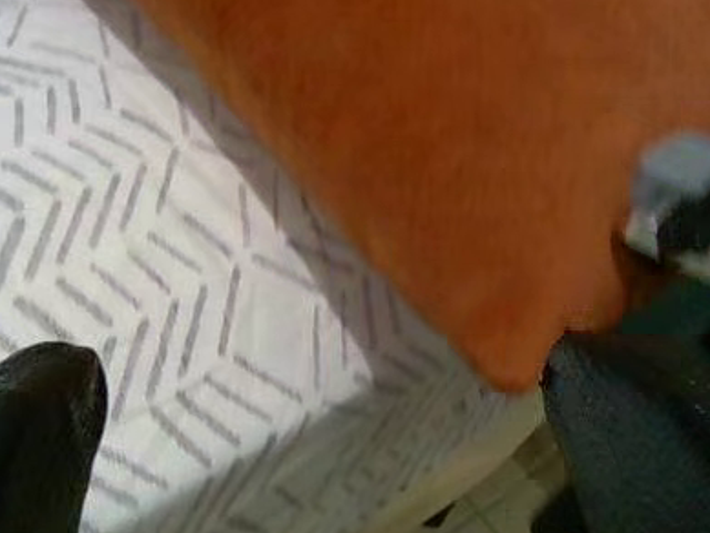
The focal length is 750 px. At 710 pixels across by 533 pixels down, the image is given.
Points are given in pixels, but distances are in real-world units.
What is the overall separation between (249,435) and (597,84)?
0.190 metres

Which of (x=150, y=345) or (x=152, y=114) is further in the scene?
(x=152, y=114)

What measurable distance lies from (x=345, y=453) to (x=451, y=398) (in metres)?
0.074

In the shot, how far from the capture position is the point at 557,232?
252mm

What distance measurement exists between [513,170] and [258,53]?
0.118 m

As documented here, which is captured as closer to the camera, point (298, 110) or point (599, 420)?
point (599, 420)

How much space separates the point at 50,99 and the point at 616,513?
35.4 cm

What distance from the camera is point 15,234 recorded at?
1.017 ft

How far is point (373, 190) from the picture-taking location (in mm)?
273

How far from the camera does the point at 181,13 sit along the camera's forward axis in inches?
13.45

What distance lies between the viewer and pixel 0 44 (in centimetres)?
38.4

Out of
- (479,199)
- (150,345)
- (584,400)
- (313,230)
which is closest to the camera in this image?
(584,400)

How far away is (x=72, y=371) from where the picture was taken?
0.089m

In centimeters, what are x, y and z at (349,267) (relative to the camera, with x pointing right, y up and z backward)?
(-0.3, -0.1, -34.6)

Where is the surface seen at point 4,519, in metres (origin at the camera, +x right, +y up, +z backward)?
(-0.032, -0.023, -0.063)

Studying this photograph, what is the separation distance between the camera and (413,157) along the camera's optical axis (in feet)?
0.884

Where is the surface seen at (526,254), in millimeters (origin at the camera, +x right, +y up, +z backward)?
(56, 3, -250)

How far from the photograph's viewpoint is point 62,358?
0.090 metres

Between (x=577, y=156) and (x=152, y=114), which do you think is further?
(x=152, y=114)

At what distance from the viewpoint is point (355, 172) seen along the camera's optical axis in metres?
0.278

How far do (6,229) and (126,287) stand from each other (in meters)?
0.061

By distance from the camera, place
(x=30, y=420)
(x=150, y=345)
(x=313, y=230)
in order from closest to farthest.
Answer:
(x=30, y=420) < (x=150, y=345) < (x=313, y=230)

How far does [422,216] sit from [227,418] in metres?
0.113
